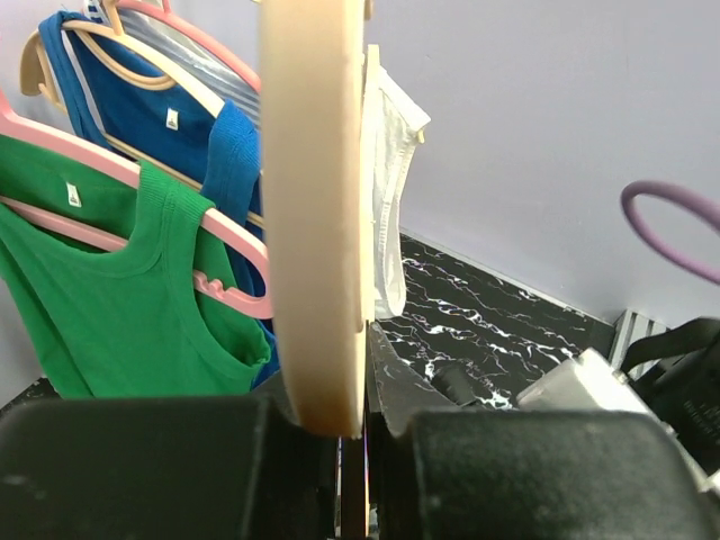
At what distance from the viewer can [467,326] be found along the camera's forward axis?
770mm

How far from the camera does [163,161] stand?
15.51 inches

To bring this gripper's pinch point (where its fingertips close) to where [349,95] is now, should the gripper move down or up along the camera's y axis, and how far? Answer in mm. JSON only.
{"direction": "up", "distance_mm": 36}

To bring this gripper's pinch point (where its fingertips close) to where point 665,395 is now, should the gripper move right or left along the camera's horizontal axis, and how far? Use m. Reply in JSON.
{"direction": "right", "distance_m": 0.177}

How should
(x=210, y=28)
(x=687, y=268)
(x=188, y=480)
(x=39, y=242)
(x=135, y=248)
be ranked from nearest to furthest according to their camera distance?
1. (x=188, y=480)
2. (x=135, y=248)
3. (x=39, y=242)
4. (x=210, y=28)
5. (x=687, y=268)

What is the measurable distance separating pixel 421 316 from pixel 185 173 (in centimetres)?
50.3

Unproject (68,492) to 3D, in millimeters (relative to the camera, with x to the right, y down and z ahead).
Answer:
(-20, 15, 30)

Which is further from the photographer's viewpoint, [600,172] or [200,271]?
[600,172]

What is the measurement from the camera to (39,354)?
48.2 cm

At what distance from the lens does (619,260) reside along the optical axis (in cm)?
76.0

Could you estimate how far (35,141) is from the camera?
289 millimetres

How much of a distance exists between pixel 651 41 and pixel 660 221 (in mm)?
268

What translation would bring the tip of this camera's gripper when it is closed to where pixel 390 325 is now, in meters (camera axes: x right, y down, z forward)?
(0.053, 0.070, 0.615)

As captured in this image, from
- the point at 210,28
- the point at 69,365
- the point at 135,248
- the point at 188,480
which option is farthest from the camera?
the point at 210,28

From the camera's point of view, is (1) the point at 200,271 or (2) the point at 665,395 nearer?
(2) the point at 665,395

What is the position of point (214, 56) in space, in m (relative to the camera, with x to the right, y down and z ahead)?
(-0.117, -0.172, 0.344)

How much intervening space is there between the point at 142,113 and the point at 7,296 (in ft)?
1.25

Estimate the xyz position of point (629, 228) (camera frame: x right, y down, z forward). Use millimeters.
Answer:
(443, -75, 719)

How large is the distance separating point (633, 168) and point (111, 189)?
694 mm

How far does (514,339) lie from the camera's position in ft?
2.49

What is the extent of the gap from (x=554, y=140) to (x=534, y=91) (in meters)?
0.08

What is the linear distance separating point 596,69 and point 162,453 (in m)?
0.74

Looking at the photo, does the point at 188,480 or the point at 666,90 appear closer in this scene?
the point at 188,480

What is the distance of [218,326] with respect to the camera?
0.37m

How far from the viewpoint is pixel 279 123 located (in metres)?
0.04

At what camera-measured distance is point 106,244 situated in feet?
1.16

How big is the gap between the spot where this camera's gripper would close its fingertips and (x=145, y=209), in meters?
0.20
